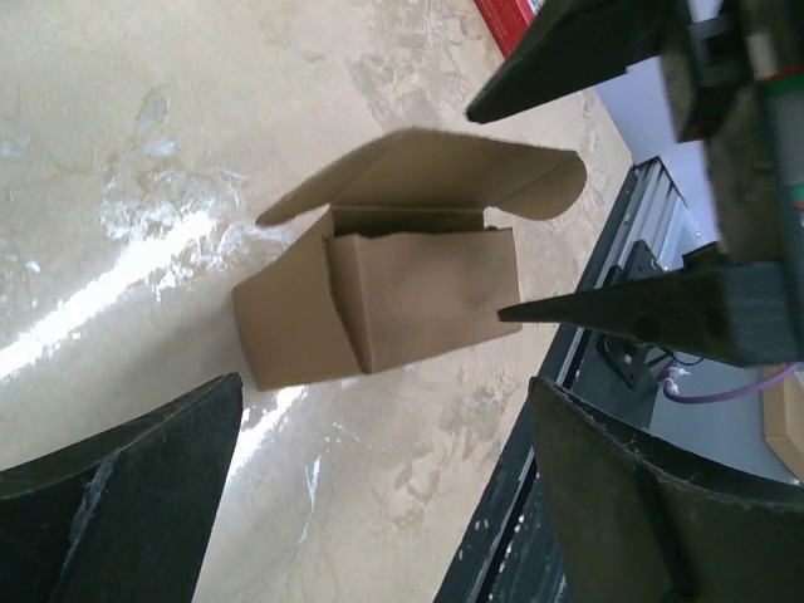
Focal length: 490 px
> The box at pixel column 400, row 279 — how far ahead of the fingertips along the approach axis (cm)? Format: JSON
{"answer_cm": 6.7}
